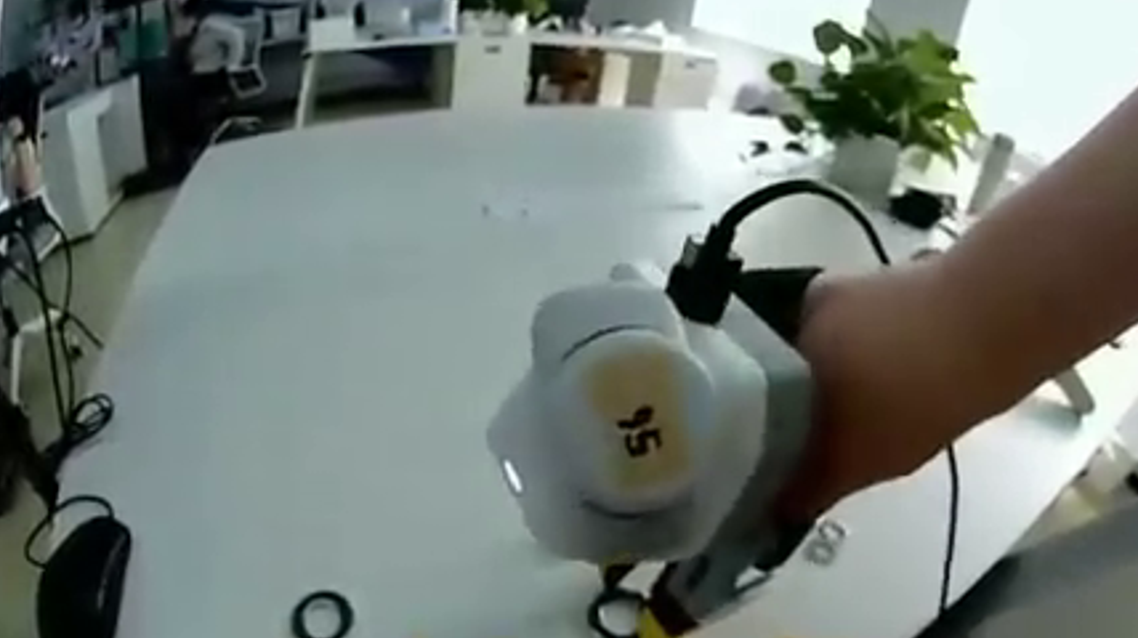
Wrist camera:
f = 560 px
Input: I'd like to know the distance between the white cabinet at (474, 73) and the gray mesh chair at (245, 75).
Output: Straight line: 200.4 cm.
